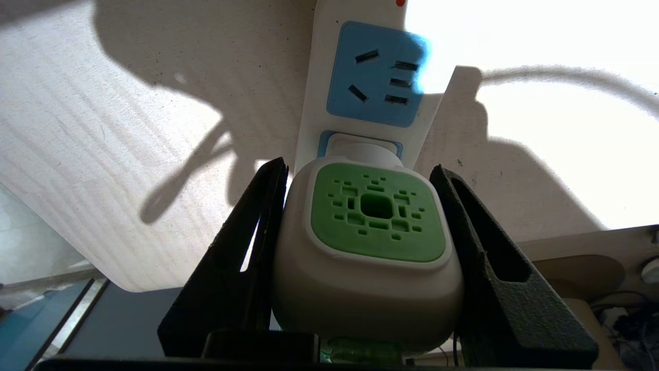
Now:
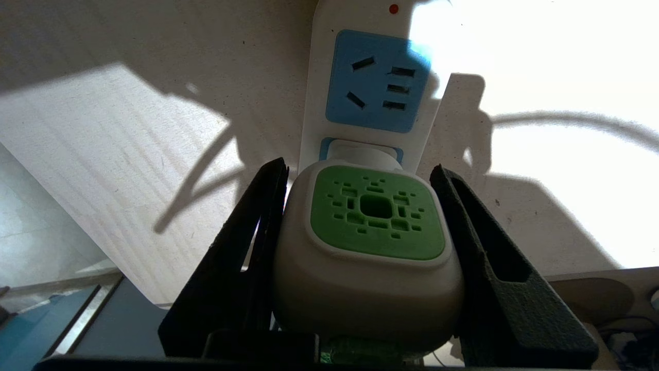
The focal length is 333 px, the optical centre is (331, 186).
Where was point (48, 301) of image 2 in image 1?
[43, 296]
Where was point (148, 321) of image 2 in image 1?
[142, 313]
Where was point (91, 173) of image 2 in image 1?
[28, 146]
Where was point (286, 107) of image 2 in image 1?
[223, 62]
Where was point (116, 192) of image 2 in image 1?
[59, 167]
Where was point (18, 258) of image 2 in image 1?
[9, 255]
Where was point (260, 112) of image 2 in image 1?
[197, 68]
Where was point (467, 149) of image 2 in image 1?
hidden
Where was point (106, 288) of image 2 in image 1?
[100, 281]
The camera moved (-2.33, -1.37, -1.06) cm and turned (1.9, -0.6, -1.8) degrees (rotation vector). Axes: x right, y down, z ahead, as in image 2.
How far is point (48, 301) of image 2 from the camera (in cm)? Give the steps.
Same point in image 1: (43, 296)
Lens distortion: small
With the camera's turn undone = (43, 296) rotated by (-1.9, 0.6, 1.8) degrees = (42, 298)
Disparity in x = 42 - 48 = -6 px, too small to triangulate
Estimated depth ≈ 163.8 cm
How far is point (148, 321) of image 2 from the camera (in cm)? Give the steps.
Same point in image 1: (142, 313)
Lens distortion: small
With the camera's turn undone = (142, 313) rotated by (-1.9, 0.6, 1.8) degrees = (140, 319)
Disparity in x = 140 - 148 = -8 px, too small to triangulate
Estimated depth ≈ 129.4 cm
